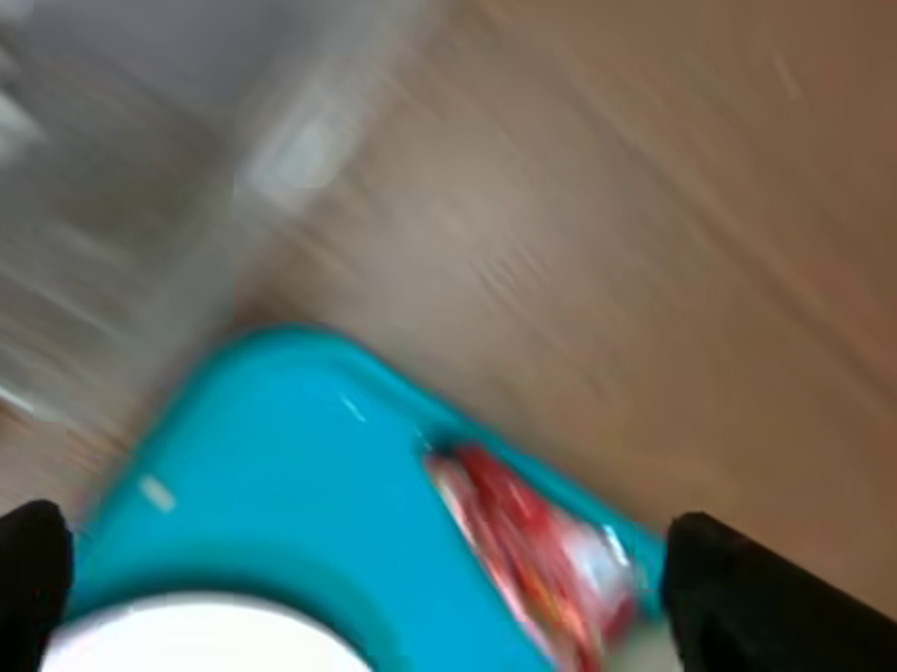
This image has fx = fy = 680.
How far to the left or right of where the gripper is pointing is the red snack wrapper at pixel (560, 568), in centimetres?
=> right: 9.2 centimetres
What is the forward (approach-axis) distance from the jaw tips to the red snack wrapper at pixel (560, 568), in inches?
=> 6.4 inches
